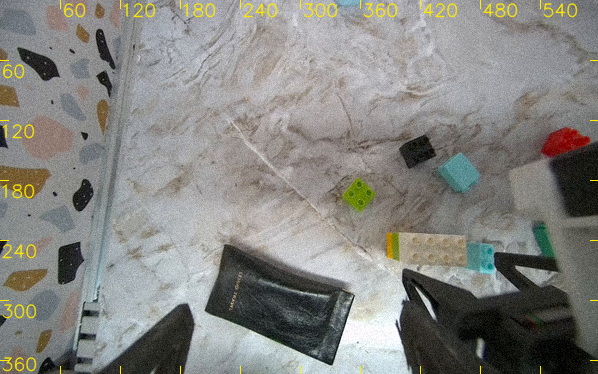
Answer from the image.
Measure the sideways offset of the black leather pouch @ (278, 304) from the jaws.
left: 2.1 centimetres
